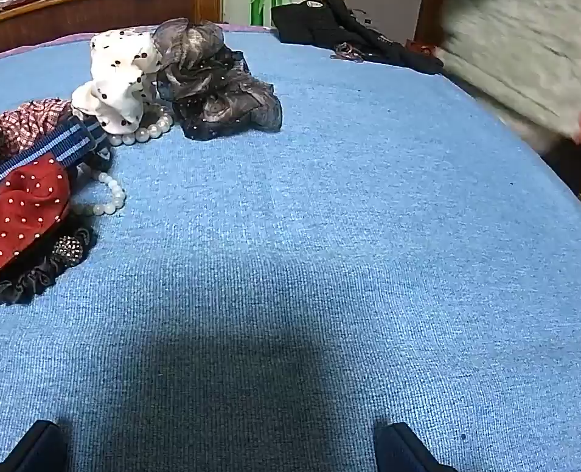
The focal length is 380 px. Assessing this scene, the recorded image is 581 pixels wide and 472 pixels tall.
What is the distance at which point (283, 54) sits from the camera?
45.2 cm

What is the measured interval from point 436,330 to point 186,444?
4.50 inches

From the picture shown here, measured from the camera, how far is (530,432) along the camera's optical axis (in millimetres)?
122

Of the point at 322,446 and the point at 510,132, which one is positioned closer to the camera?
the point at 322,446

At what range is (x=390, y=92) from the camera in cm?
39.0

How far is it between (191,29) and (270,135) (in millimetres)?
93

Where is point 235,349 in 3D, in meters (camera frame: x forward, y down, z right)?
(0.132, 0.042, -0.020)

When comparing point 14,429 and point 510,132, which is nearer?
point 14,429

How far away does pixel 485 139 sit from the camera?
34.8 centimetres

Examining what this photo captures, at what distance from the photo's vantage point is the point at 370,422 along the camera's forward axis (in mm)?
119

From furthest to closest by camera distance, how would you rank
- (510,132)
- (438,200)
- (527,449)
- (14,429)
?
(510,132), (438,200), (527,449), (14,429)

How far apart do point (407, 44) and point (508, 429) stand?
14.644 ft

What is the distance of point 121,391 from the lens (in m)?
0.112

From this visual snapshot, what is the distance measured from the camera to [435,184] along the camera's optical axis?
0.816 ft

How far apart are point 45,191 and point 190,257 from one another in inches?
2.80

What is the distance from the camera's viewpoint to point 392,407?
0.124m

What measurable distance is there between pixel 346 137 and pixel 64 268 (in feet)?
0.706

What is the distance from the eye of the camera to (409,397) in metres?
0.128

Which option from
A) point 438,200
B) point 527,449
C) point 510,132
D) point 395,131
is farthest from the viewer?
point 510,132

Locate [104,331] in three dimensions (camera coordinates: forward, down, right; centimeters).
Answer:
(12.9, 3.5, -7.2)

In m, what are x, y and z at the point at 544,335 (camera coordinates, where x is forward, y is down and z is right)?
(0.164, 0.043, 0.141)

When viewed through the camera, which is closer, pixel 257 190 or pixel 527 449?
pixel 527 449

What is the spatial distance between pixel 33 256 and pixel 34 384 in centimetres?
5.4
